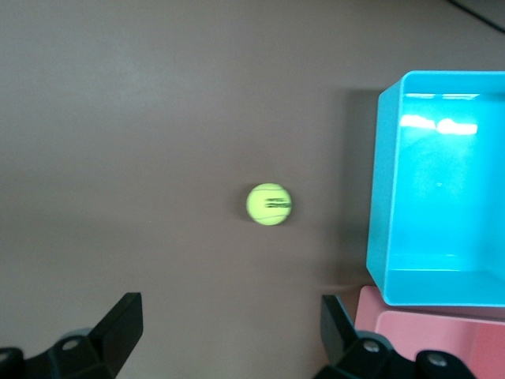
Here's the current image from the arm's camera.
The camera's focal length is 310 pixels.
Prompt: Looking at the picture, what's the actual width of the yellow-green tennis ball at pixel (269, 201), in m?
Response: Around 0.068 meters.

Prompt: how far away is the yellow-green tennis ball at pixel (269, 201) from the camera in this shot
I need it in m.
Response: Around 0.462 meters.

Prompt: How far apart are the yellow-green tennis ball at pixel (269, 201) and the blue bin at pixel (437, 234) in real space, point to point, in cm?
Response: Around 30.1 centimeters.

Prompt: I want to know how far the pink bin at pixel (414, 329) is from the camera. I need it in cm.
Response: Around 53.6 centimeters.

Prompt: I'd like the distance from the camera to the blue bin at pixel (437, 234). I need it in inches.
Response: Around 20.4 inches.

